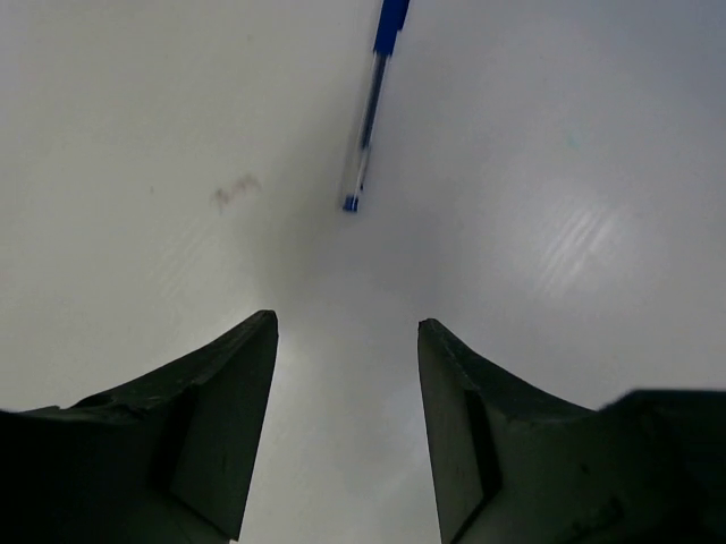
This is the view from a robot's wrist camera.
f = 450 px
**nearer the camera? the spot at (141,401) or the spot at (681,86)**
The spot at (141,401).

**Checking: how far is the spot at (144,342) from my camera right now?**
23.6 centimetres.

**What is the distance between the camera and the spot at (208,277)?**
23.6 centimetres.

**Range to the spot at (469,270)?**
25.0 centimetres.

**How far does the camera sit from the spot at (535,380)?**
26.0 centimetres.

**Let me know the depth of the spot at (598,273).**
25.8 centimetres.

